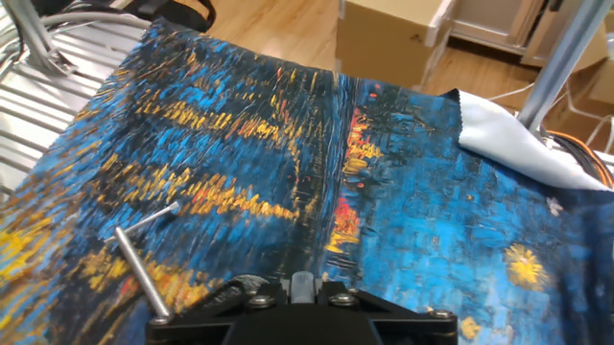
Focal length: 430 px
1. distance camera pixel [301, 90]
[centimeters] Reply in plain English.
From the viewpoint of this photo, pixel [301, 90] is 74.5cm away.
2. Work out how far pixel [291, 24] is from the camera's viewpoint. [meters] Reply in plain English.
The z-distance from the camera to pixel [291, 24] is 2.386m.
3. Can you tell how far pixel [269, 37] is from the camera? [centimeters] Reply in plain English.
Pixel [269, 37] has a depth from the camera of 231.3cm.
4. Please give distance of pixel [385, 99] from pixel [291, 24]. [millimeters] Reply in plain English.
The estimated distance from pixel [291, 24] to pixel [385, 99] is 1799mm.
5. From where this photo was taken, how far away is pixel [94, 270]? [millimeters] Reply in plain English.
The distance from the camera to pixel [94, 270] is 546mm.
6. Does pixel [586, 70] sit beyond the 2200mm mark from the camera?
nope
